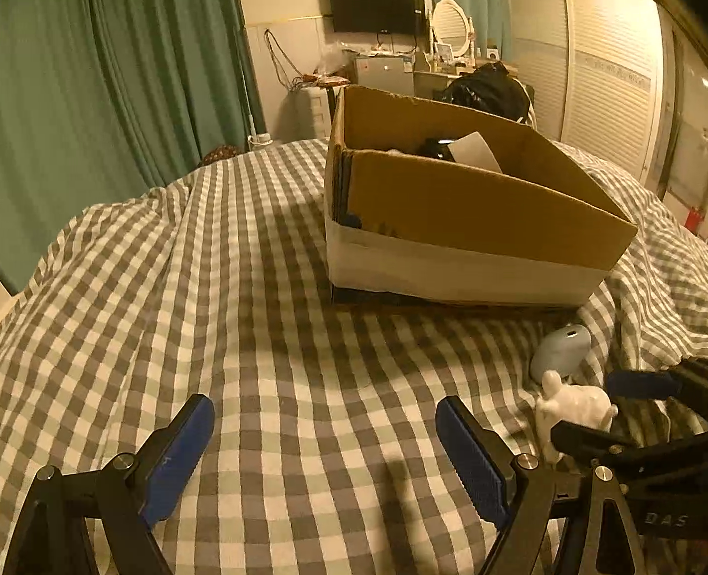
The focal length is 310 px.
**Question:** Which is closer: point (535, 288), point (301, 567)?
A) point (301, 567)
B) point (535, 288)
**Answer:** A) point (301, 567)

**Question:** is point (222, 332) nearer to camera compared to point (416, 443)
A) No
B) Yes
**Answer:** A) No

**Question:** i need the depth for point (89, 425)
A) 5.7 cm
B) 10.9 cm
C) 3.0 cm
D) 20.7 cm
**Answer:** B) 10.9 cm

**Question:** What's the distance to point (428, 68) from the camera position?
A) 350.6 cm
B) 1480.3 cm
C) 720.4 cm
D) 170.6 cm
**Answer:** D) 170.6 cm

